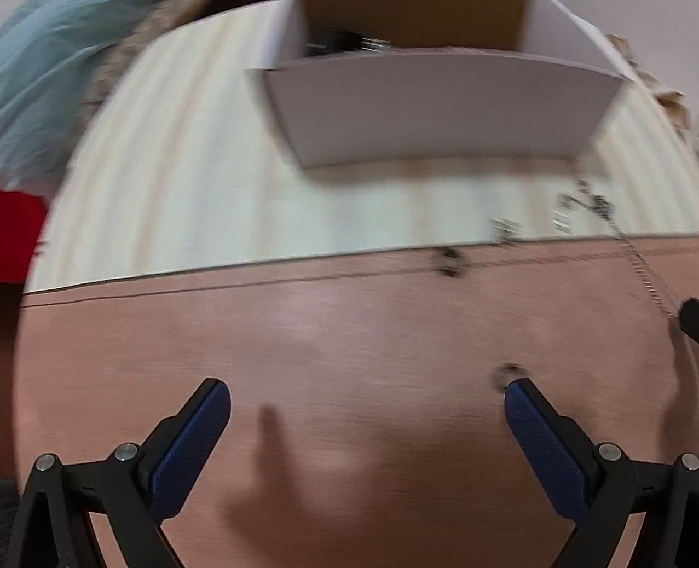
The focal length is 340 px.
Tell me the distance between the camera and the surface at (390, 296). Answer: 14.9 centimeters
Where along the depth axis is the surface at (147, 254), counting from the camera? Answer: 17.4 centimeters
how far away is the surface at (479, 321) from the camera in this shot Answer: 14.0 centimeters
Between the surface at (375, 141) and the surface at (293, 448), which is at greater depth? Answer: The surface at (375, 141)
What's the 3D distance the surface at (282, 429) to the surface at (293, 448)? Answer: 1.0 centimeters
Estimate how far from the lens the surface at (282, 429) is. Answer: 13.4 centimeters
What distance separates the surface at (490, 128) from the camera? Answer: 14.8 centimeters
